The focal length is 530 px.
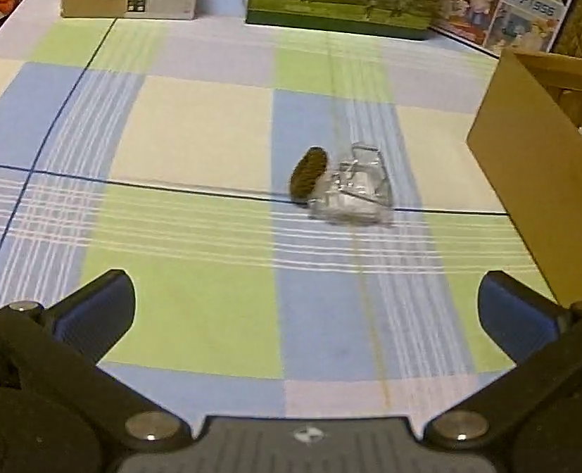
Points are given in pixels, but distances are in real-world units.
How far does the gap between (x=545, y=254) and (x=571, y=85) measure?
8.70 inches

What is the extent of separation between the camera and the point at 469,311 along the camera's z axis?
0.41 metres

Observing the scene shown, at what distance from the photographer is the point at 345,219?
0.46 metres

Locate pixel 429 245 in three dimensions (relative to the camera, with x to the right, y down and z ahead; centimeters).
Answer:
(12.2, 1.0, 45.7)

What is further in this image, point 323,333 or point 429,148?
point 429,148

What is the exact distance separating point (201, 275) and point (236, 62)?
0.31 m

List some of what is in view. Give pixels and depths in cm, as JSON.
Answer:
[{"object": "dark cork stopper", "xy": [308, 175], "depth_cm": 43.5}, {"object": "checked tablecloth", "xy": [195, 124], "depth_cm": 50.8}]

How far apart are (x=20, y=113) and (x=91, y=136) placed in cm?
8.5

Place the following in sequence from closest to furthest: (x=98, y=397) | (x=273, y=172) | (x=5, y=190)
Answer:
(x=98, y=397), (x=5, y=190), (x=273, y=172)

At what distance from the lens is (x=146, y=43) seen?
0.59m

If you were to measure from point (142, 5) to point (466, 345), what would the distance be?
1.790 feet

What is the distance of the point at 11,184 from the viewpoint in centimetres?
40.8

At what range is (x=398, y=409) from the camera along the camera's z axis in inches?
13.54

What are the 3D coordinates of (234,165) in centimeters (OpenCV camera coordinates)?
(-5.2, -6.5, 48.1)

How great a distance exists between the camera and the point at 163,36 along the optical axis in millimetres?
603

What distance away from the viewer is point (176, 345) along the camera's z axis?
34.9 centimetres

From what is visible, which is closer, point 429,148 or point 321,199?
point 321,199

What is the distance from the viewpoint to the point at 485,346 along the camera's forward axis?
39.1 centimetres
